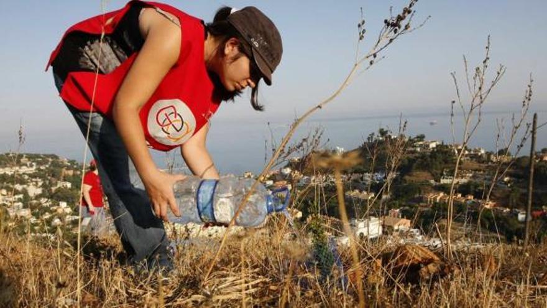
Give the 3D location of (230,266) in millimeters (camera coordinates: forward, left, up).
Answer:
(2307, 223, -579)

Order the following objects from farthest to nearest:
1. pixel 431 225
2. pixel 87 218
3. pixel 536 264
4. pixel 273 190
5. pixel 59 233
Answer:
pixel 87 218 > pixel 431 225 > pixel 536 264 > pixel 273 190 > pixel 59 233

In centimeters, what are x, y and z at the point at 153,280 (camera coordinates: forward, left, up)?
(219, 59, -62)

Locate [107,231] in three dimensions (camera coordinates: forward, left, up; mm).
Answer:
(4508, 1680, -785)

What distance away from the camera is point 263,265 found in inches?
93.4

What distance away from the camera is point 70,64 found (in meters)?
2.25

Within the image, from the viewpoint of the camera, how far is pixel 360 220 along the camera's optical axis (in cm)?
340

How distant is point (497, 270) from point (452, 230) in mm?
1495

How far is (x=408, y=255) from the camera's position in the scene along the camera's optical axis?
8.27 feet

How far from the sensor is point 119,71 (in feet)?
6.99

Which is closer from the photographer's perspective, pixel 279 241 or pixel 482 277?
pixel 482 277

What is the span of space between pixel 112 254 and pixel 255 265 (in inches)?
31.7

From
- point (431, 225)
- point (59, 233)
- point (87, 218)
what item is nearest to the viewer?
point (59, 233)

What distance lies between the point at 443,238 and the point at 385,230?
0.43 m

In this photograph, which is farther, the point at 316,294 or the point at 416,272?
the point at 416,272

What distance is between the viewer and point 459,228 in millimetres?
3828

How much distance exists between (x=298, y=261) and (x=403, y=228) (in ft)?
5.28

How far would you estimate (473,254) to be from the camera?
9.25ft

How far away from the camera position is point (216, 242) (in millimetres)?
2977

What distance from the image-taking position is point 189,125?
2.41 metres

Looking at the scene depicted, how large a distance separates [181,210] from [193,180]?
0.27m

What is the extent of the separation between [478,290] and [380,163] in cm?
184

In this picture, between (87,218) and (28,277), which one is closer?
(28,277)
